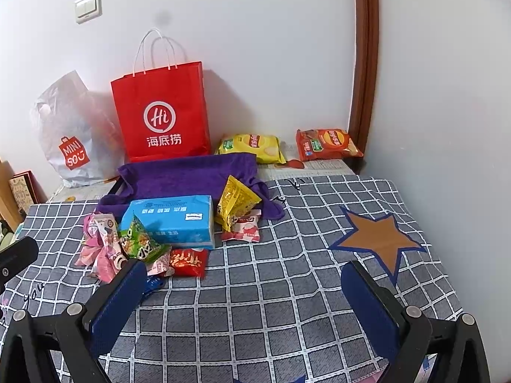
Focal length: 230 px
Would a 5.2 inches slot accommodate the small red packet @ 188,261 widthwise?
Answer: yes
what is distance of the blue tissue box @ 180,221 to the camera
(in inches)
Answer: 13.4
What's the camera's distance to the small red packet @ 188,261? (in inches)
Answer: 12.5
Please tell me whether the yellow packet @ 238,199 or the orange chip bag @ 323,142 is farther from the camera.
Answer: orange chip bag
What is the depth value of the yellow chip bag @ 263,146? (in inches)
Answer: 24.5
